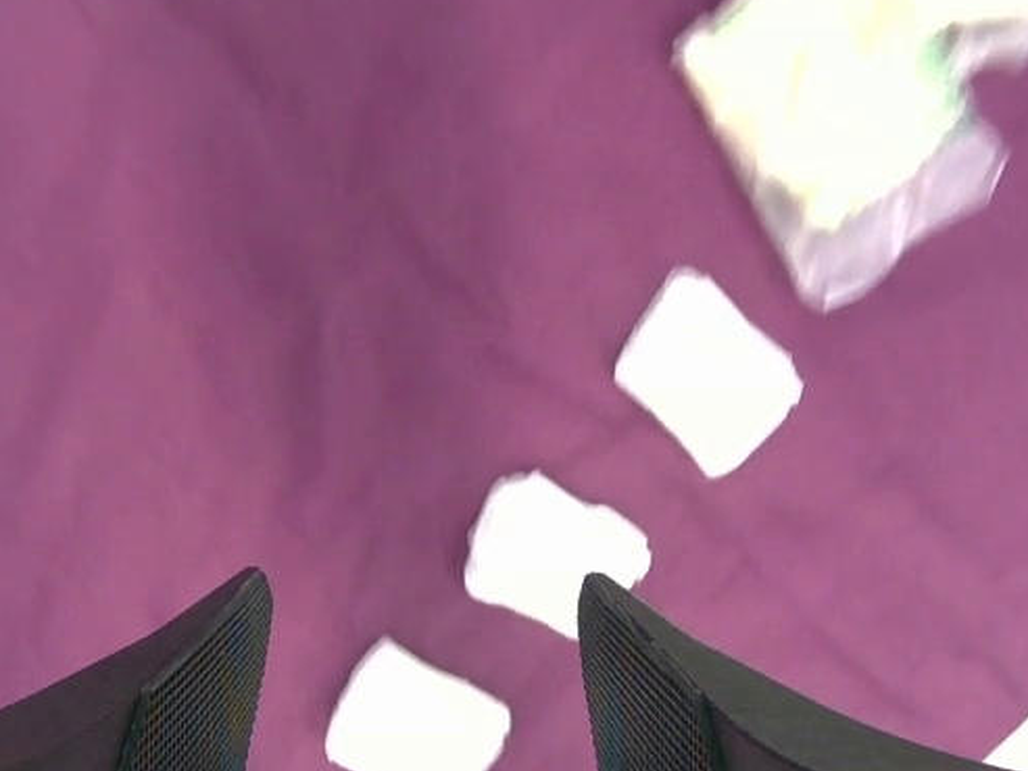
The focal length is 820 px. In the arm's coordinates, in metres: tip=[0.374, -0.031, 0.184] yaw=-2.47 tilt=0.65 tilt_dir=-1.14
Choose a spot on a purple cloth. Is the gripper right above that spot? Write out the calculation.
Purple cloth: pixel (161, 282)
Where the gripper would land: (346, 426)
Gap right in the picture ≈ -0.065 m
Gap up in the picture ≈ 0.054 m
Picture right, in the arm's axes = (cos(yaw), sin(yaw)) = (cos(-2.47), sin(-2.47)) = (-0.783, -0.622)
Picture up, in the arm's axes = (-sin(yaw), cos(yaw)) = (0.622, -0.783)
Move = gap right × picture right + gap up × picture up = -0.065 × (-0.783, -0.622) + 0.054 × (0.622, -0.783) = (0.084, -0.002) m
Goal = tip + move = (0.374, -0.031) + (0.084, -0.002) = (0.458, -0.033) m
Distance to move = √(0.084² + (-0.002)²) = 0.084 m
Lined up (within 0.02 m)? 0.084 ≥ 0.02, so no
